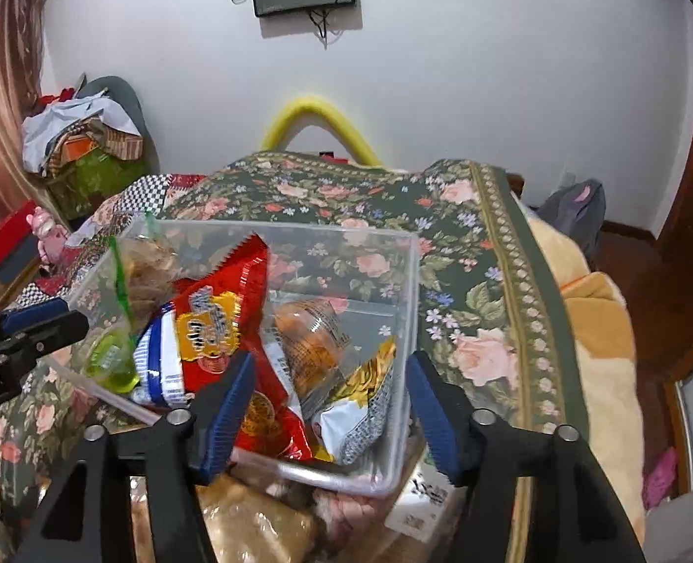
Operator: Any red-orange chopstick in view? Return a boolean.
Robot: False
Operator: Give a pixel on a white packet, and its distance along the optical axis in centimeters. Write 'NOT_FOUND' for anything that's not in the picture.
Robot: (x=424, y=499), 11.8 centimeters
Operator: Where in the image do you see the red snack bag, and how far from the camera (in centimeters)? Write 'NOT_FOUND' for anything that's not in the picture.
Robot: (x=220, y=321), 13.3 centimeters
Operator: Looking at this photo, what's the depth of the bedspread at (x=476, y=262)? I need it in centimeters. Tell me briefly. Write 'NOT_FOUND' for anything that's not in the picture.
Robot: 29.3 centimeters or so.
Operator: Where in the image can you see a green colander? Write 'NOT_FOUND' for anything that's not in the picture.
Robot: NOT_FOUND
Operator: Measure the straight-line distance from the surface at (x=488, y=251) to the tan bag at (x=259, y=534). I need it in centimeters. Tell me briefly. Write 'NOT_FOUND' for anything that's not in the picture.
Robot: Around 31.9 centimeters.
